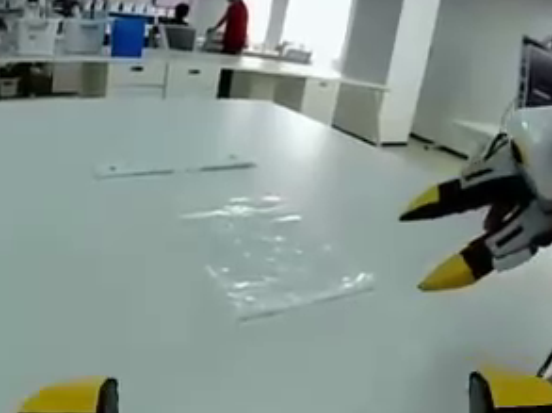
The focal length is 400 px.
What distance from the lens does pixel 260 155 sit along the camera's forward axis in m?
0.799

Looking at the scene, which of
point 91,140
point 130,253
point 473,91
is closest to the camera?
point 130,253

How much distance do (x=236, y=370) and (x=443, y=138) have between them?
5.023 m

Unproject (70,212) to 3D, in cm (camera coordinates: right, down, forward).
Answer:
(-25.7, 0.8, 45.3)

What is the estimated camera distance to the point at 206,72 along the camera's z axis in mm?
2638

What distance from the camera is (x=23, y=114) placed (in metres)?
0.804

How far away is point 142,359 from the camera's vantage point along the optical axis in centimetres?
27.7

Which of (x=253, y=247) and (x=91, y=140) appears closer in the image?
(x=253, y=247)

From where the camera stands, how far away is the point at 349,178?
76.1 centimetres

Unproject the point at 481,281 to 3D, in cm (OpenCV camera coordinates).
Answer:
(26.9, 10.1, 47.0)

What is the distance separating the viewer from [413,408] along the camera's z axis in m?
0.271

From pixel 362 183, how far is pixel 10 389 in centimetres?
66.3

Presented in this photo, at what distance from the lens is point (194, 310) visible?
34.3 centimetres

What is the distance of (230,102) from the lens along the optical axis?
127.0cm

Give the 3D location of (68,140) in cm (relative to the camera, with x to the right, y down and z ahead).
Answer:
(-40.1, -12.4, 69.1)

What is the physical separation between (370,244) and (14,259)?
1.419 feet

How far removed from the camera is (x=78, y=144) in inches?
26.76

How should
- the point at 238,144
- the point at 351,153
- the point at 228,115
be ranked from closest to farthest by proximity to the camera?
the point at 238,144 < the point at 351,153 < the point at 228,115

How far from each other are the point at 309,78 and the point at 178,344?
308.9 cm

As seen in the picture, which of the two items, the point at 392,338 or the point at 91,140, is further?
the point at 91,140

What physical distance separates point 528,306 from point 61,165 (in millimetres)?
716

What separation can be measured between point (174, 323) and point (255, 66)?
2.929 meters

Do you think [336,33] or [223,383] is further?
[336,33]
